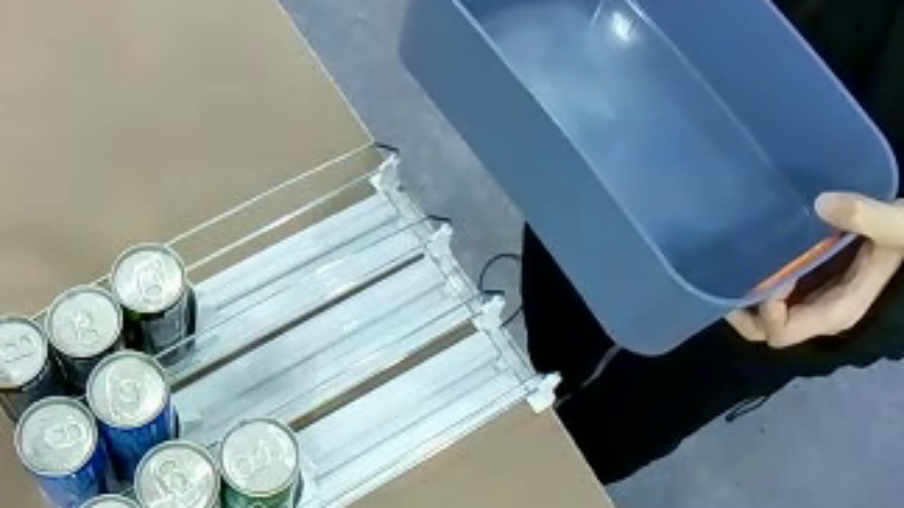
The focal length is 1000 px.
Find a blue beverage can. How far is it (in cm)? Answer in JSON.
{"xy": [59, 445], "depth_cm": 60.1}
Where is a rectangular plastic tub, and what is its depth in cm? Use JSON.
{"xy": [659, 124], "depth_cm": 62.7}
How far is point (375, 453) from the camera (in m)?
0.758
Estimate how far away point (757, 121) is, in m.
0.611
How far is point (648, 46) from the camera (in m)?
0.644
